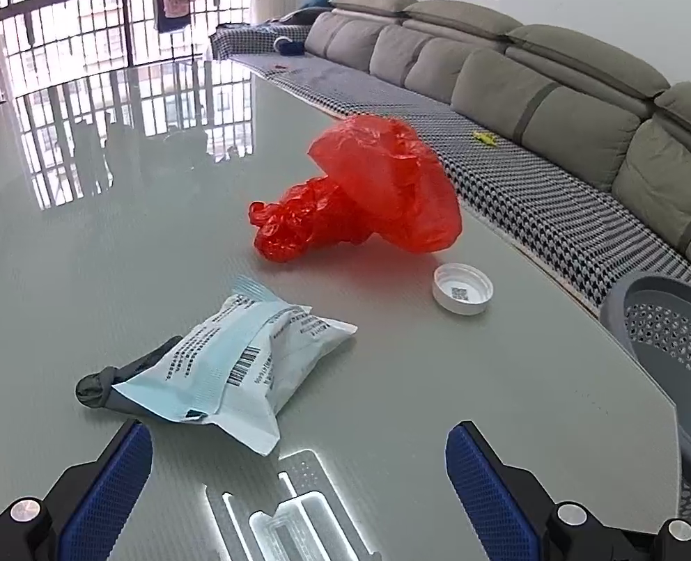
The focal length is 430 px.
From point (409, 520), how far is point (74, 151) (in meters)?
0.538

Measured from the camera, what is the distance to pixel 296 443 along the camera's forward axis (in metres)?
0.185

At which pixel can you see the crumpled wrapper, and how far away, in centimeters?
(223, 367), 16.7 centimeters

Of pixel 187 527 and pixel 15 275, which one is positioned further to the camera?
pixel 15 275

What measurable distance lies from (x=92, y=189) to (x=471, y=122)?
5.064 feet

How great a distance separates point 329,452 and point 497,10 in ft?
7.788

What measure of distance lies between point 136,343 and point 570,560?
0.231m

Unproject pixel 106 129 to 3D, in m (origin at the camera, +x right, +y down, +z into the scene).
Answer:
(-0.328, -0.221, 0.507)

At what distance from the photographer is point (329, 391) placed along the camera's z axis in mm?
211

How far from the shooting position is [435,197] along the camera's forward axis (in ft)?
0.821

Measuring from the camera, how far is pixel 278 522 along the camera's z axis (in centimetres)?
15.5

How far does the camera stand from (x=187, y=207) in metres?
0.340

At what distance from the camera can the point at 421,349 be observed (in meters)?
0.239

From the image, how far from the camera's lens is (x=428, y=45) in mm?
1853

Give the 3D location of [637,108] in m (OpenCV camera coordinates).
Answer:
(1.071, -0.633, 1.193)

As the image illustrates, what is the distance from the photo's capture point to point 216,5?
3192 mm

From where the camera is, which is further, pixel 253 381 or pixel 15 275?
pixel 15 275

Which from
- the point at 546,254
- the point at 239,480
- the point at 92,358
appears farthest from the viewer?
the point at 546,254
